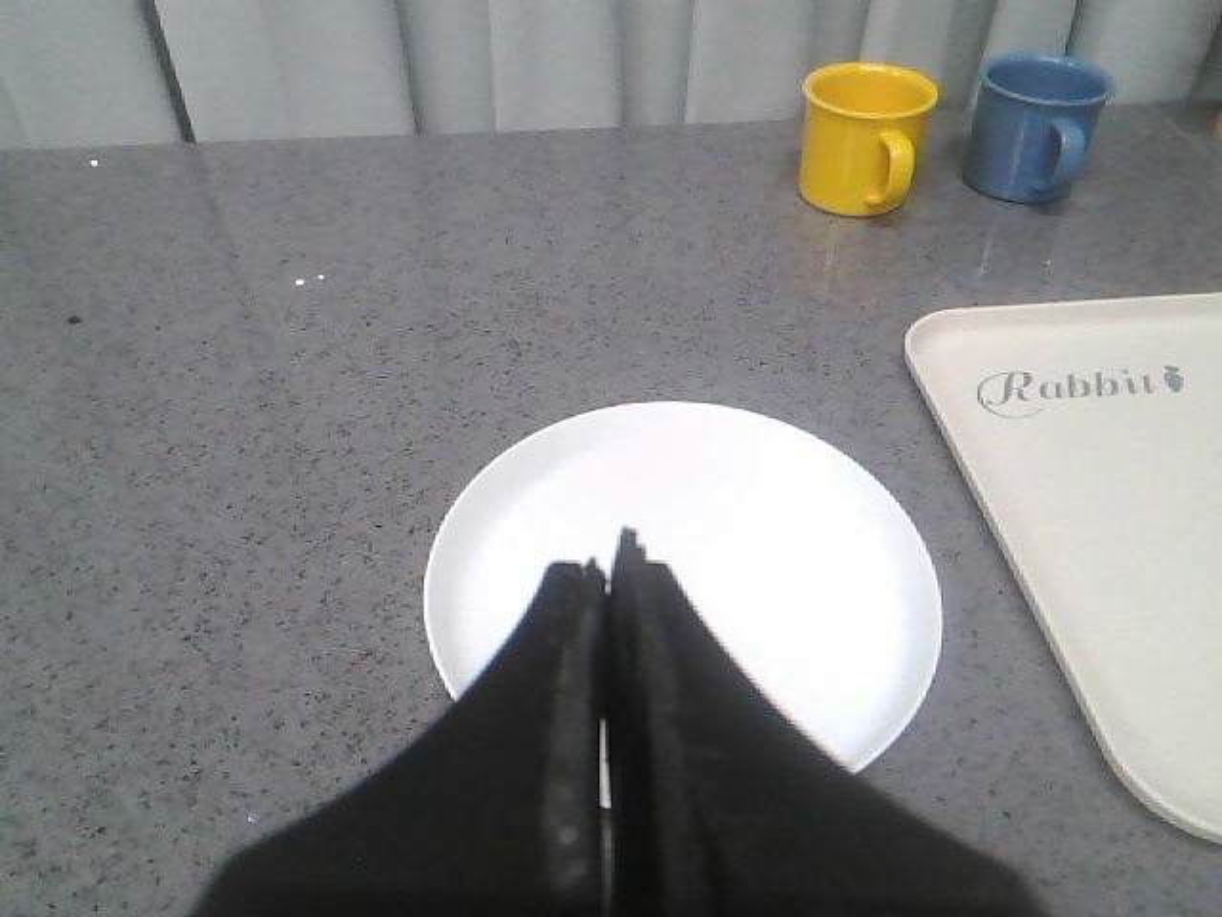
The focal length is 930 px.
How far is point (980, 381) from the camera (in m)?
0.450
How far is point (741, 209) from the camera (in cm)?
58.3
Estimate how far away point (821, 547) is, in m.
0.374
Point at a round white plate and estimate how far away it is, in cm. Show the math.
Pixel: (795, 554)
Endpoints: (443, 522), (940, 616)
Apparent span = √((940 − 443)² + (616 − 522)²) = 506 px
True span ≈ 18.6 cm
Distance = focal length × true span / apparent span = 930 × 18.6 / 506 = 34.2 cm
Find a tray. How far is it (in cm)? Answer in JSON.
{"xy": [1075, 409], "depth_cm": 43.3}
